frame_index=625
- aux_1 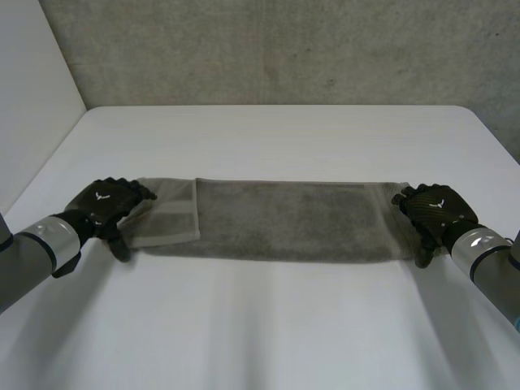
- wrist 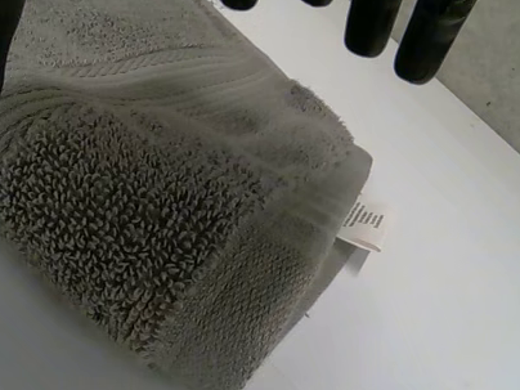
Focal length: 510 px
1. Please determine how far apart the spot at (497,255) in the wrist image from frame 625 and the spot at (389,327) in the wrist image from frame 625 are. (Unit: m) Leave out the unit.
0.154
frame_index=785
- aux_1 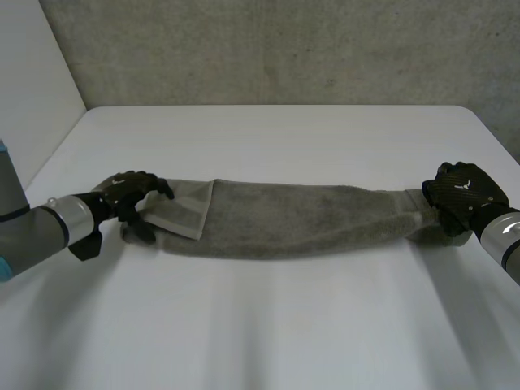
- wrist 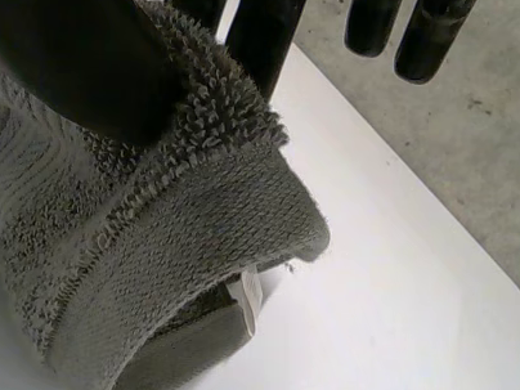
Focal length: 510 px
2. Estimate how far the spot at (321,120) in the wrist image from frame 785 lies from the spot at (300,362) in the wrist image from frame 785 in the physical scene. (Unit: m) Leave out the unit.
0.323
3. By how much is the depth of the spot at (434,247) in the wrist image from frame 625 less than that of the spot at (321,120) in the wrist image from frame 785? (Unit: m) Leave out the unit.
0.252
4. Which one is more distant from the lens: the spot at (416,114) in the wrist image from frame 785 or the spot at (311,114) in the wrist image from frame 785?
spot at (416,114) in the wrist image from frame 785
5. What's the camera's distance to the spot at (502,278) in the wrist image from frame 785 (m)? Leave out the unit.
0.616
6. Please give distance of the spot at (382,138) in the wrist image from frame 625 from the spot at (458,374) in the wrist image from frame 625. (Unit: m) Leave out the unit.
0.180
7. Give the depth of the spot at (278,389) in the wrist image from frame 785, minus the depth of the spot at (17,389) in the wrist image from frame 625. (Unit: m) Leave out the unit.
0.109
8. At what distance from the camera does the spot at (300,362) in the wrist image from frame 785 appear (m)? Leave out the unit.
0.244
